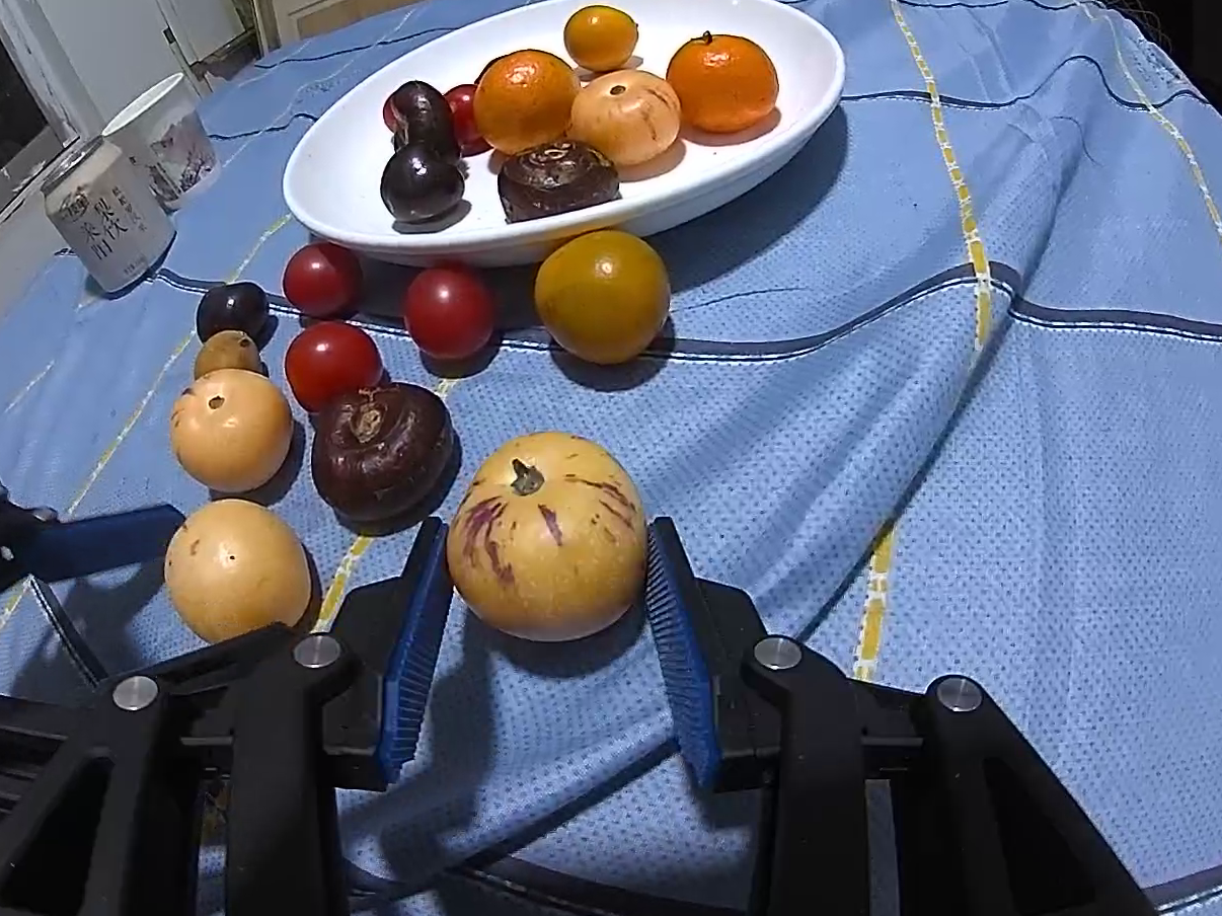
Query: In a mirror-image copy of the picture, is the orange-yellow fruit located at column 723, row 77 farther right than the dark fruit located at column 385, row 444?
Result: No.
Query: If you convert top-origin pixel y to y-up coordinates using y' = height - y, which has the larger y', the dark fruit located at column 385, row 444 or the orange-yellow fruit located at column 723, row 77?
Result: The orange-yellow fruit.
